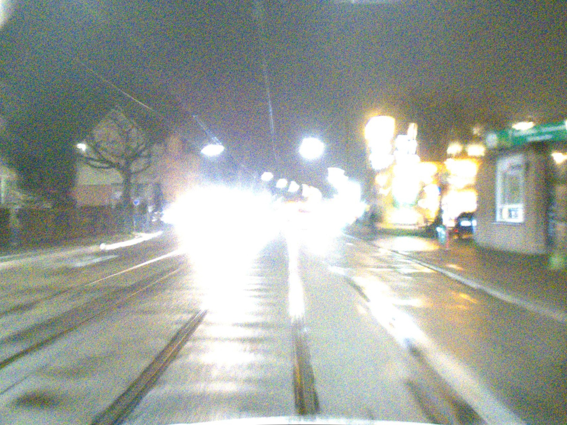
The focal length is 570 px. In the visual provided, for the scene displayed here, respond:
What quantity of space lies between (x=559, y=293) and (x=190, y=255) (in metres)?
13.0

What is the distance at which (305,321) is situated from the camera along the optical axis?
835 cm

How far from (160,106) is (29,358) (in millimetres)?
26948

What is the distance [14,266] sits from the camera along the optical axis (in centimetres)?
1756

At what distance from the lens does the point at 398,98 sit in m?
36.2

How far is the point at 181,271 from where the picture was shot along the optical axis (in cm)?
1530

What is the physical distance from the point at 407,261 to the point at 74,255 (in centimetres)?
1289

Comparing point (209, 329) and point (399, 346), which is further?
point (209, 329)

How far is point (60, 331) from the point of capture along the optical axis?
7736 mm

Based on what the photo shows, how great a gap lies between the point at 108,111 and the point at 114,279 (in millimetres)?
19779

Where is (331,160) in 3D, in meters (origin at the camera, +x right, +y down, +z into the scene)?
(5.18, -5.32, 60.92)

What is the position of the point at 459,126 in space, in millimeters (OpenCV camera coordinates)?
(11017, -5154, 35466)

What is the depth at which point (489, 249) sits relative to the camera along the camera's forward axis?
22.0 metres

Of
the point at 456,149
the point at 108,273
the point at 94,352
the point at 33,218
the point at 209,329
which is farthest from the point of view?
the point at 456,149

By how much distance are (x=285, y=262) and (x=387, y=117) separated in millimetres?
19808

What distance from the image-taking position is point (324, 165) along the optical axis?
200 feet

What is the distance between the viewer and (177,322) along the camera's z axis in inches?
319

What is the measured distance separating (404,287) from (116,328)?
657 centimetres

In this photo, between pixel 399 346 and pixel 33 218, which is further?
pixel 33 218

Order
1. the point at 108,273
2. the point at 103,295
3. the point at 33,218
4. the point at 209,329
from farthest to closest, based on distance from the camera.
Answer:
1. the point at 33,218
2. the point at 108,273
3. the point at 103,295
4. the point at 209,329

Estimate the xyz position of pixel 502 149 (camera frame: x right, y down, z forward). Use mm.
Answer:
(8342, -2289, 21516)

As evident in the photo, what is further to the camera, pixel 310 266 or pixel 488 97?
pixel 488 97

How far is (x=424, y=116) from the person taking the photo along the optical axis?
112 feet
